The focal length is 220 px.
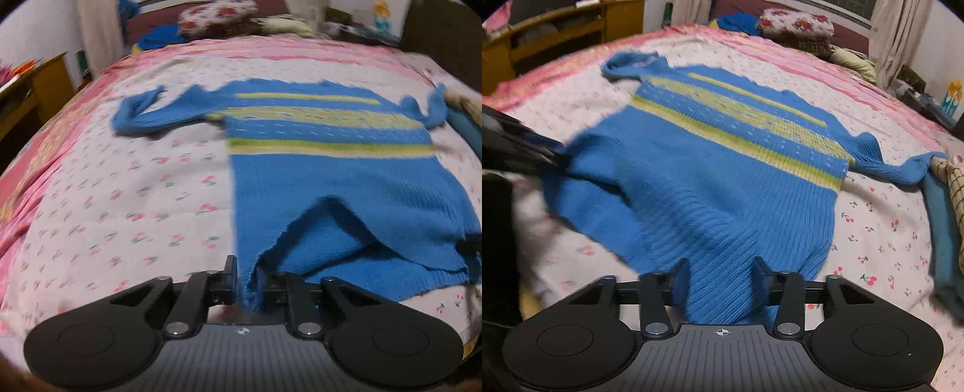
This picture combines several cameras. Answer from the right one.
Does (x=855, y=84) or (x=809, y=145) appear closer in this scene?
(x=809, y=145)

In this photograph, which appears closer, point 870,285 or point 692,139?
point 870,285

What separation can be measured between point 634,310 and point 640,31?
1.741 m

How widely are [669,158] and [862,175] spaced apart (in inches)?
10.41

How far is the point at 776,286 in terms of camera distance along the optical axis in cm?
8.9

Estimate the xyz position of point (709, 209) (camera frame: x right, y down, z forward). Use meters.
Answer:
(-0.011, 0.001, 0.180)

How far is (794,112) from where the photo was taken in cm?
36.0

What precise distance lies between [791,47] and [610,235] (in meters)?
1.838

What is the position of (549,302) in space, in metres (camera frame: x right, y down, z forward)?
(-0.162, 0.088, 0.150)

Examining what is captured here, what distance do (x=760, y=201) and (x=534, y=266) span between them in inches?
9.50

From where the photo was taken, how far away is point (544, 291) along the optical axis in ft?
0.502

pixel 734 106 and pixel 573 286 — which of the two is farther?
pixel 734 106

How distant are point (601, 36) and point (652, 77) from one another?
4.001 feet

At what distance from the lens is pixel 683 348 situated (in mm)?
49

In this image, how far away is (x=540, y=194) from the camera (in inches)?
7.88

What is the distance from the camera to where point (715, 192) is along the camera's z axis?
0.628ft

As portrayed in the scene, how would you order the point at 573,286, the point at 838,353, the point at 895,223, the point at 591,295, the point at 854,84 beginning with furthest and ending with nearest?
the point at 854,84, the point at 895,223, the point at 573,286, the point at 591,295, the point at 838,353

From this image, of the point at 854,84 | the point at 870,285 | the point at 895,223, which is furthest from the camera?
the point at 854,84

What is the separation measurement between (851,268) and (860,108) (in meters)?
0.551

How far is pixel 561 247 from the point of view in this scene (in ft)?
0.569

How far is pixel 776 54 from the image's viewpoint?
72.5 centimetres

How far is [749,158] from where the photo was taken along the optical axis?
266 millimetres

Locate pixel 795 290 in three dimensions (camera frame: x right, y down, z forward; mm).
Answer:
(27, 31, 78)
